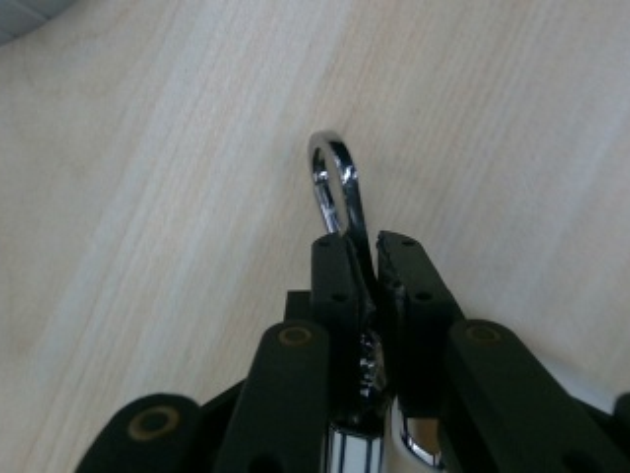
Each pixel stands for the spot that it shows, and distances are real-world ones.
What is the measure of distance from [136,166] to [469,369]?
10.4cm

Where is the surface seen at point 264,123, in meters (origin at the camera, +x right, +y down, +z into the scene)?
(-0.014, -0.032, 0.121)

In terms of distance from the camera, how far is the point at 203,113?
121 millimetres

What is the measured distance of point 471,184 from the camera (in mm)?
123

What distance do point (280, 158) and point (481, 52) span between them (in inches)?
2.51

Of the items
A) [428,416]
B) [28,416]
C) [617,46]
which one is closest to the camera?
[428,416]

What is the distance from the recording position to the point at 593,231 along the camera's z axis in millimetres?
125

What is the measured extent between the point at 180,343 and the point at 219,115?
2.74 inches

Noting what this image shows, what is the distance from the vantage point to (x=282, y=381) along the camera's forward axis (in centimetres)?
6.1

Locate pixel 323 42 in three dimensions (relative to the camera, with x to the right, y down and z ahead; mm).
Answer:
(3, -54, 117)

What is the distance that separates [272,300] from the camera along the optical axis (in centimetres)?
12.9

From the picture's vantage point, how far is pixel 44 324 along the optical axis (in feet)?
0.432

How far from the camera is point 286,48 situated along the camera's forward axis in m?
0.118

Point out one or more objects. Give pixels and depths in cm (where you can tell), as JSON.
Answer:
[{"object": "shiny chrome metal key ring", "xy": [335, 186]}, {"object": "pale wooden table", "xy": [550, 127], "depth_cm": 12.0}]

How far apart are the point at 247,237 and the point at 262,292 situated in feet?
0.057

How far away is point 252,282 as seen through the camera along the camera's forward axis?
0.421 ft

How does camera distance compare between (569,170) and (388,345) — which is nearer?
(388,345)

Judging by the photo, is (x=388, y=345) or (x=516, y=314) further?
(x=516, y=314)
